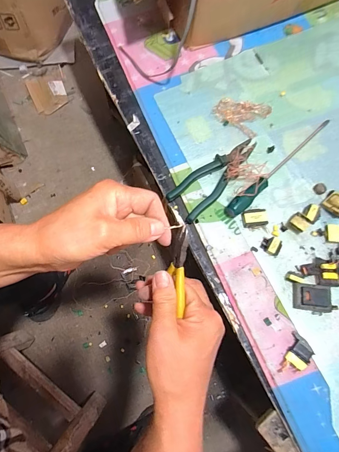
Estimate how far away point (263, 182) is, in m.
0.53
